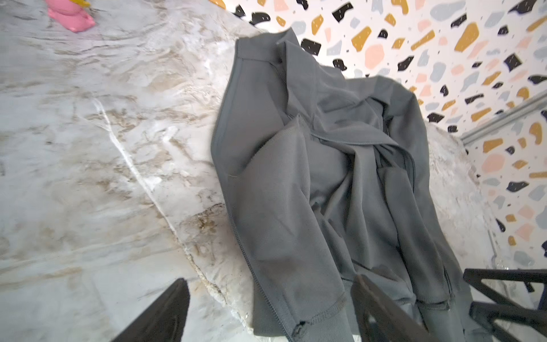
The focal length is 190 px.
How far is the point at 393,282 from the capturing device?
0.261m

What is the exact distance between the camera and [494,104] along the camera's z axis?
0.597 metres

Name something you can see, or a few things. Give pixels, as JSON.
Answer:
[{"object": "jacket", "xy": [310, 177]}]

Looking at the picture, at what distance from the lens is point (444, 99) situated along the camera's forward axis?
23.83 inches

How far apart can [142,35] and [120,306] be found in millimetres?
379

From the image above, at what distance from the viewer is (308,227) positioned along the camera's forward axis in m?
0.232

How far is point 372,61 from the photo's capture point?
0.539 metres

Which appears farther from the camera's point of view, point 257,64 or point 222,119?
point 257,64

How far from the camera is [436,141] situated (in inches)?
23.65

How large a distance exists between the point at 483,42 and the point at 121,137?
2.631 feet

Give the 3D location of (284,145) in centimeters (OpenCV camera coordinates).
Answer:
(1.9, -4.2, 24.7)

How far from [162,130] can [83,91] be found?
104 millimetres

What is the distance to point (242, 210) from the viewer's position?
22.2cm

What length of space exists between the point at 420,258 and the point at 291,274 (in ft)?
0.856

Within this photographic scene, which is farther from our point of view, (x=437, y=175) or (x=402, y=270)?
(x=437, y=175)

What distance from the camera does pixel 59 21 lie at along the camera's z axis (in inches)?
10.43

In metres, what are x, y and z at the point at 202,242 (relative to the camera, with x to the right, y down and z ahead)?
(-0.083, 0.071, 0.235)

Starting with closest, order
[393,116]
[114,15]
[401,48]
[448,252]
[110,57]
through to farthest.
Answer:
[110,57], [114,15], [448,252], [393,116], [401,48]
